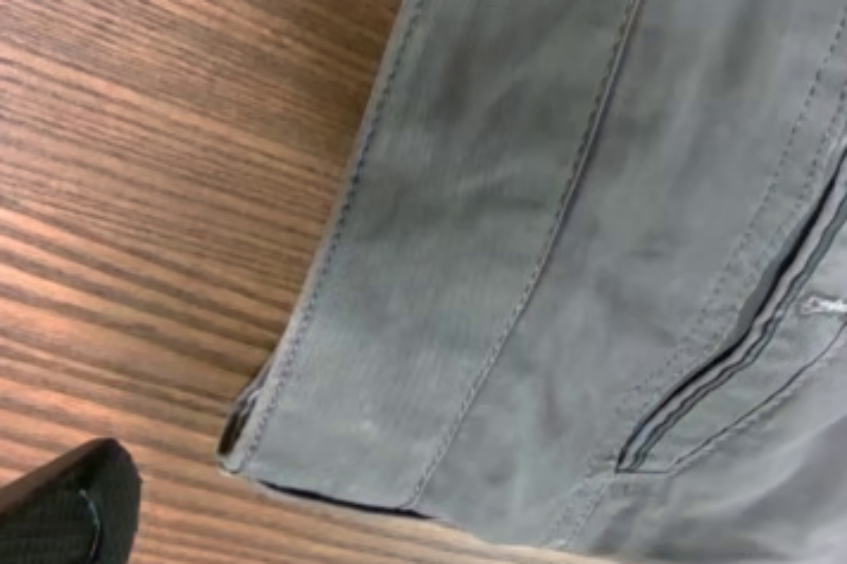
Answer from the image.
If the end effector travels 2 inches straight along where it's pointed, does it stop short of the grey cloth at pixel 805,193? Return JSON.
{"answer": true}

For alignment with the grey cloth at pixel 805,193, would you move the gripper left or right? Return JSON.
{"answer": "right"}

